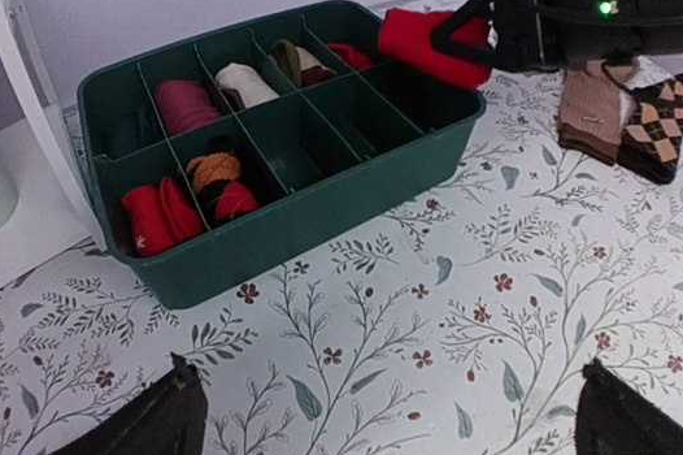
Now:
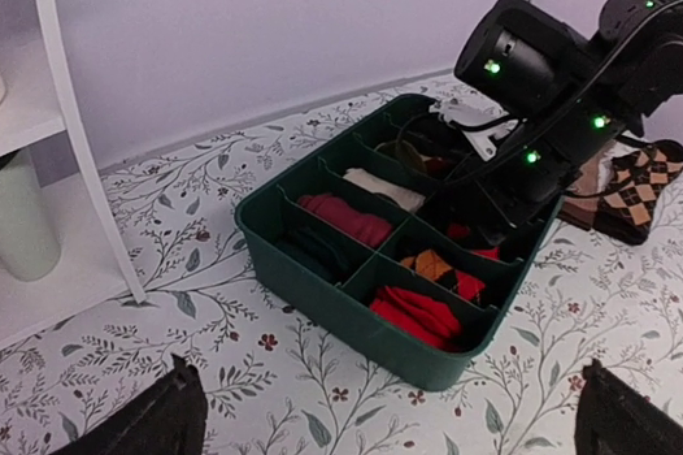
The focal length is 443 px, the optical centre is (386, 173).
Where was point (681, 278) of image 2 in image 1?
out of view
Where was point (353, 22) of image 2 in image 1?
out of view
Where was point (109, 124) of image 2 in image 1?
[78, 54]
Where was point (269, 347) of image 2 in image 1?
[249, 300]
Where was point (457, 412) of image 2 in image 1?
[470, 376]
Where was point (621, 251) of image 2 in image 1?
[648, 190]
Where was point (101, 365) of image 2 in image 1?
[62, 326]
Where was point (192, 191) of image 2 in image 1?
hidden
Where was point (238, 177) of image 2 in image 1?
hidden
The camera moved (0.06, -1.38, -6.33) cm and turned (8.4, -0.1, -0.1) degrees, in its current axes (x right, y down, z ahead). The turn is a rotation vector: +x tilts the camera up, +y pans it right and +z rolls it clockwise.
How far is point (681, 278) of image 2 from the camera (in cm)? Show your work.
Match in image 1: out of view, so can't triangulate
Depth by eye ≈ 45.1 cm
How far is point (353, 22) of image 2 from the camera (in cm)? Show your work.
Match in image 1: out of view, so can't triangulate
Depth by eye ≈ 67.4 cm
